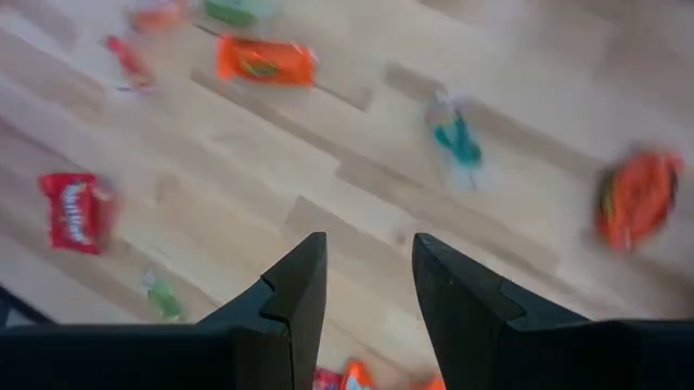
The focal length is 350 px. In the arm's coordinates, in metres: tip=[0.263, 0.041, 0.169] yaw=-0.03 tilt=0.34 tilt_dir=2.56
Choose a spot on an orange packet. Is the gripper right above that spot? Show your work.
Orange packet: pixel (273, 63)
Where the gripper would land: (422, 176)
Gap right in the picture ≈ -0.114 m
Gap up in the picture ≈ 0.087 m
Picture right, in the arm's axes = (cos(yaw), sin(yaw)) = (cos(-0.03), sin(-0.03)) = (1.000, -0.030)
Picture up, in the arm's axes = (-sin(yaw), cos(yaw)) = (0.030, 1.000)
Move = gap right * picture right + gap up * picture up = -0.114 * (1.000, -0.030) + 0.087 * (0.030, 1.000) = (-0.111, 0.090) m
Target = tip + move = (0.263, 0.041) + (-0.111, 0.090) = (0.152, 0.131) m
Distance to move = sqrt((-0.111)^2 + 0.090^2) = 0.143 m
Lined up (within 0.02 m)? 0.143 >= 0.02, so no
